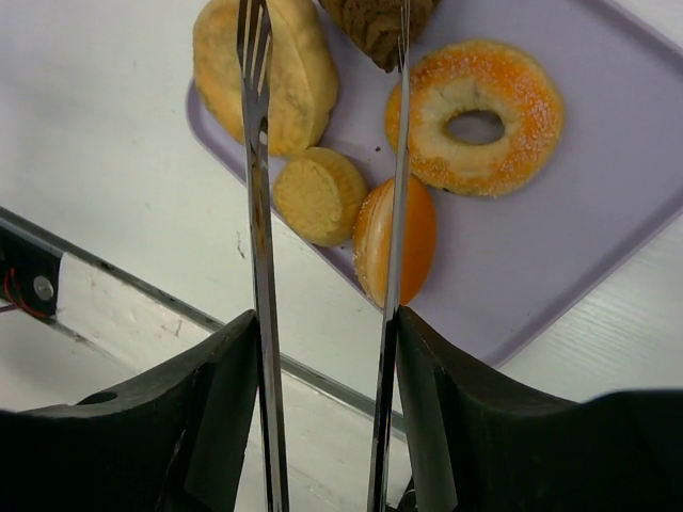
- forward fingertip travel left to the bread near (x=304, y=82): 0.159 metres
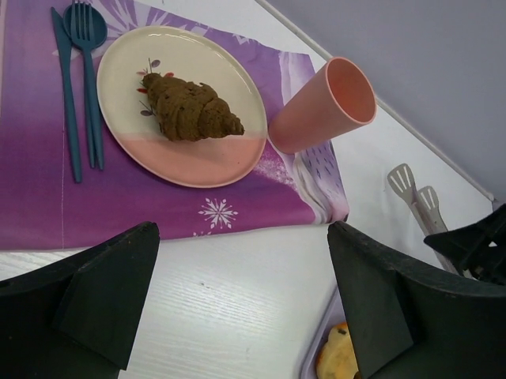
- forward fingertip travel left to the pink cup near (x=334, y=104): 0.202 metres
